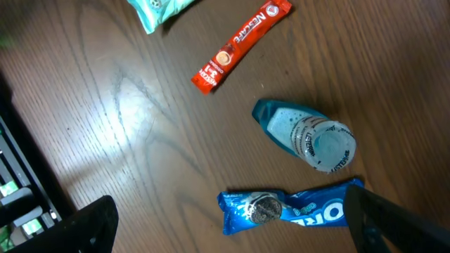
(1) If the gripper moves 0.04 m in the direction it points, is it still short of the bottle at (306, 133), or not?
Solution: Yes
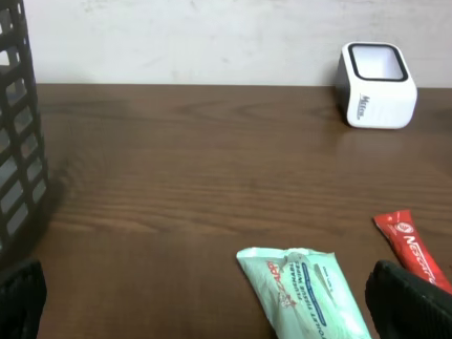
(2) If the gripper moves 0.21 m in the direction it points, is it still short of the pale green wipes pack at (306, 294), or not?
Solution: No
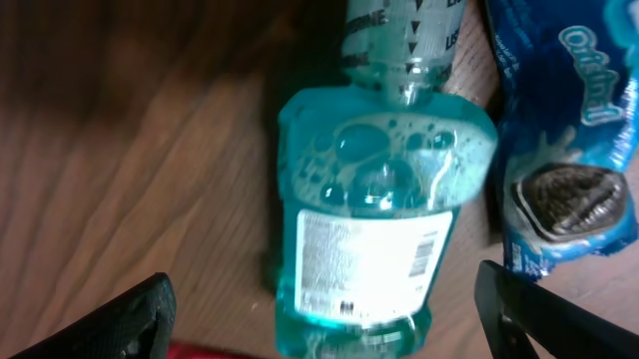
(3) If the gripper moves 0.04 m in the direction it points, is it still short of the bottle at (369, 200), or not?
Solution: No
